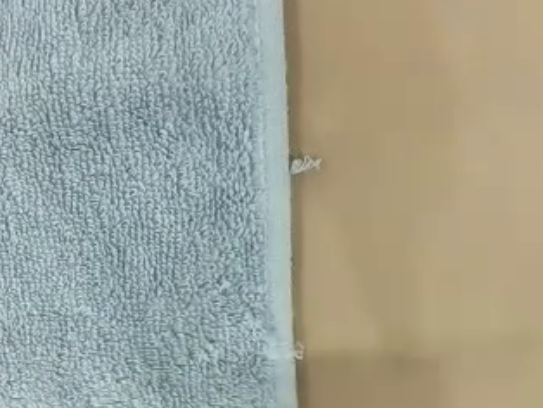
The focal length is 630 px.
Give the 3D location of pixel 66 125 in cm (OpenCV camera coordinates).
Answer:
(-4.9, -2.0, 14.7)

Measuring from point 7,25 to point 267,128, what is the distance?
0.069m

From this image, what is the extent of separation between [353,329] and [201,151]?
2.31 inches

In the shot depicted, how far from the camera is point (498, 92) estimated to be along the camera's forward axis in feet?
0.470

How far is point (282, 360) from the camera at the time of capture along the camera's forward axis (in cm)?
15.8

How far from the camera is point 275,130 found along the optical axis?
14.6 centimetres

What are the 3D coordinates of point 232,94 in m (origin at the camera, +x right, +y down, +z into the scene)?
(-0.009, -0.026, 0.145)

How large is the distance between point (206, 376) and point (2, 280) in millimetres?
60

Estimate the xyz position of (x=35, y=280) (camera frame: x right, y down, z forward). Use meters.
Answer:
(-0.062, 0.019, 0.155)

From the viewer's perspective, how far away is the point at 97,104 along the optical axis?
0.146 m

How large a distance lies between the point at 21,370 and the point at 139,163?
68 mm

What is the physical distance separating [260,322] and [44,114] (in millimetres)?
75

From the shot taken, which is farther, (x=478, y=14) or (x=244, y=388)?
(x=244, y=388)

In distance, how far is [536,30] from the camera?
0.140 meters

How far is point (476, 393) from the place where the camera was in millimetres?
160

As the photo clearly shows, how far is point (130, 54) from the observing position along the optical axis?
14.3 cm

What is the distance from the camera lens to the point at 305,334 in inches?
6.18

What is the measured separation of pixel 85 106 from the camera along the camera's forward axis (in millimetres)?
146

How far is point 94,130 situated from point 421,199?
0.080 meters
